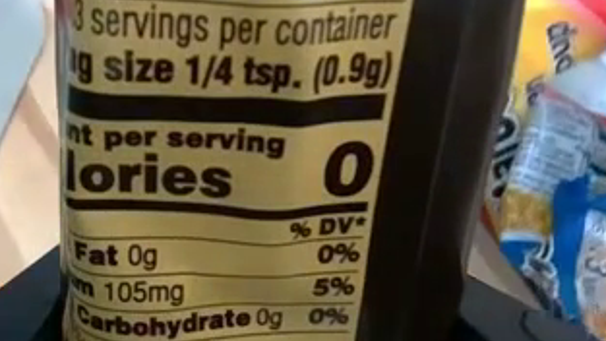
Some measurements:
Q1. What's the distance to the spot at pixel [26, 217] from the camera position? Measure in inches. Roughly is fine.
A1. 12

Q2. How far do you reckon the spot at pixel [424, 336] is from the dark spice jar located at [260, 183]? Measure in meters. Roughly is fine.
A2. 0.03

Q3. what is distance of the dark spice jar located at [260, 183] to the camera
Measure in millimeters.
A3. 59

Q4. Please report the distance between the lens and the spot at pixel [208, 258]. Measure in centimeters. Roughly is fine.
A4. 6

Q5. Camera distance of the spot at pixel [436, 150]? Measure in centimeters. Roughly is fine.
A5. 6

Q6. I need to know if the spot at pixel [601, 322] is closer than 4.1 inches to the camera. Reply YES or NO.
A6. NO.

